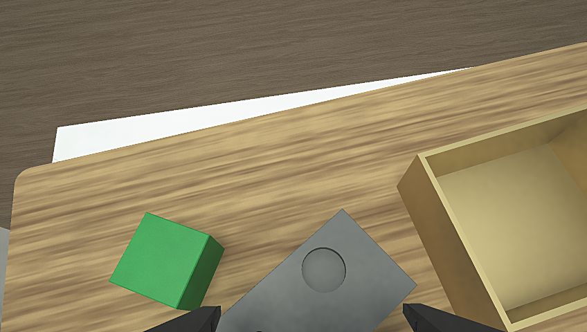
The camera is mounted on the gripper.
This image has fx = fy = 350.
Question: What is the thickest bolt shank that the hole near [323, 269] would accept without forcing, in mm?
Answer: 31 millimeters

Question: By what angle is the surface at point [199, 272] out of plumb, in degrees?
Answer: 0 degrees

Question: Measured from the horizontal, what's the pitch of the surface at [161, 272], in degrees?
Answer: 0 degrees

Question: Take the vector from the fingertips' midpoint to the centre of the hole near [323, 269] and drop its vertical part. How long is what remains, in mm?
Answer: 30 millimeters

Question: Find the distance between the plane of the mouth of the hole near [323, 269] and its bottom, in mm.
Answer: 6 millimeters

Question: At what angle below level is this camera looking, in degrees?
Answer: 65 degrees

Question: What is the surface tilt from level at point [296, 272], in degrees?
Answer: 0 degrees

